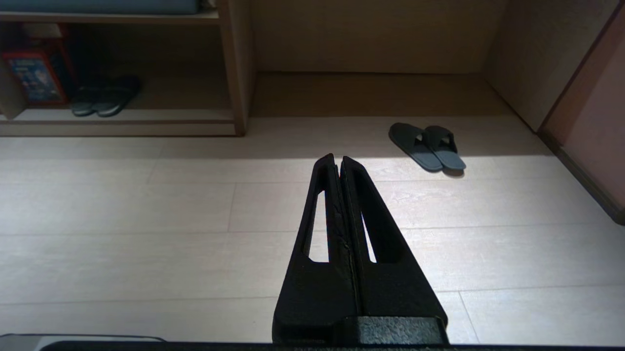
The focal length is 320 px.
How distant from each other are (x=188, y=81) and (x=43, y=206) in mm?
706

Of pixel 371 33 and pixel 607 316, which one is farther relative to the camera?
pixel 371 33

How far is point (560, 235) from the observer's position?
92.1cm

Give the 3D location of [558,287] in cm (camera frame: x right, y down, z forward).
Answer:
(62.5, 28.8, 79.9)

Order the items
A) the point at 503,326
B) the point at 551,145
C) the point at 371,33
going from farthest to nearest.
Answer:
the point at 371,33 > the point at 551,145 > the point at 503,326

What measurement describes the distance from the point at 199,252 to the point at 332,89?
968mm

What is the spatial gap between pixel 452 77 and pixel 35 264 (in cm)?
179.1

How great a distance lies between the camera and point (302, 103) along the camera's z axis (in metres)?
1.389

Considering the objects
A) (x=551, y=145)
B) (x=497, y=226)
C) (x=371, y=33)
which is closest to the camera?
(x=497, y=226)

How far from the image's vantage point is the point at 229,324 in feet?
2.314

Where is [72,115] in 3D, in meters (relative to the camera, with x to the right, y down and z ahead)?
(-0.888, -0.218, 1.143)

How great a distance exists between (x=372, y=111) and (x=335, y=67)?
370 mm

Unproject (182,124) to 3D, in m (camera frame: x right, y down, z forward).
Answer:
(-0.488, -0.188, 1.159)

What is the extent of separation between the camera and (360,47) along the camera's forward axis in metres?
1.520

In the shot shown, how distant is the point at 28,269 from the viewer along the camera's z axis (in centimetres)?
78.3

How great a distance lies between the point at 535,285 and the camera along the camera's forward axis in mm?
801

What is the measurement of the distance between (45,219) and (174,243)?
396mm

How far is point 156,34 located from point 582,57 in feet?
5.484

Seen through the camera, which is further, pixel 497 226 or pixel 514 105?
pixel 514 105

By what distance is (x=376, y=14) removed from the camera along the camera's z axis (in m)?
1.422

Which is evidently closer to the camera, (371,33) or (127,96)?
(127,96)

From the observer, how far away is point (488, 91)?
1518 millimetres

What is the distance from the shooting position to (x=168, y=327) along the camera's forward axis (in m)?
0.696
